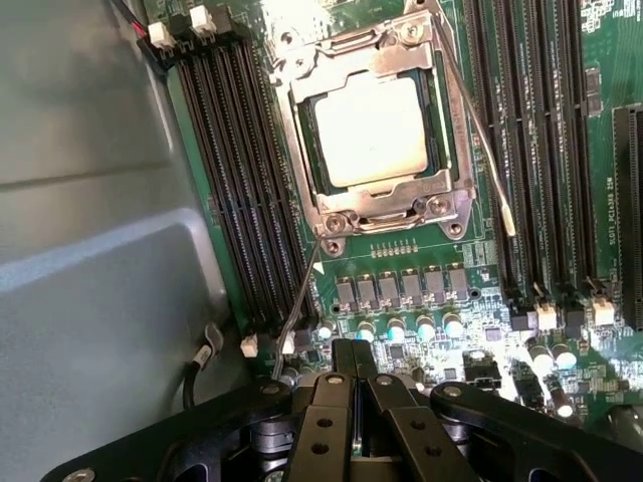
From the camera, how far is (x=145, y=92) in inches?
6.95

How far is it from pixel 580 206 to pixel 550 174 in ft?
0.060

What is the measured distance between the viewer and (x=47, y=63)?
13.1 centimetres

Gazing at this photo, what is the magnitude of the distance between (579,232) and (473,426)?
0.106 meters

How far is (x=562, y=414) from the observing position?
0.177 meters

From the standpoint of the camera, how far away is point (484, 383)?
18.4 cm

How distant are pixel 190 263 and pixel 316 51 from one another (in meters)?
0.114

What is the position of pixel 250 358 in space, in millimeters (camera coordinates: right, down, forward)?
(-39, 63, 220)

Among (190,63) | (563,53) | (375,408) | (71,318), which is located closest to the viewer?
(375,408)

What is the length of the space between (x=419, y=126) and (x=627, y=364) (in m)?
0.141

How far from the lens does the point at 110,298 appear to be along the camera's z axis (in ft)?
0.468

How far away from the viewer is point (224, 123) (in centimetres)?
18.2

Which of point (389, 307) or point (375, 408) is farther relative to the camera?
point (389, 307)

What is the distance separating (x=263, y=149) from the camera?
182 millimetres

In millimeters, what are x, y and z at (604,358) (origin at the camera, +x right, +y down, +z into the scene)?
(128, 51, 176)

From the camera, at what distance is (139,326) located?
15.5 centimetres

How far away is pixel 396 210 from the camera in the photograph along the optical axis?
0.172 meters

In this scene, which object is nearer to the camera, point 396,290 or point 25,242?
point 25,242

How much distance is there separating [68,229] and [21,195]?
0.058 ft

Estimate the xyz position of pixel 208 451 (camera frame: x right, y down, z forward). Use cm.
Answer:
(-2.5, 4.6, 8.7)

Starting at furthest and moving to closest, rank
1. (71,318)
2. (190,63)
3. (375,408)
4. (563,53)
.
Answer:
1. (190,63)
2. (563,53)
3. (71,318)
4. (375,408)

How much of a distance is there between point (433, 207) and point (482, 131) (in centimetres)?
3.6

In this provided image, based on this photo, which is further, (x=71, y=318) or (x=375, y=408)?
(x=71, y=318)
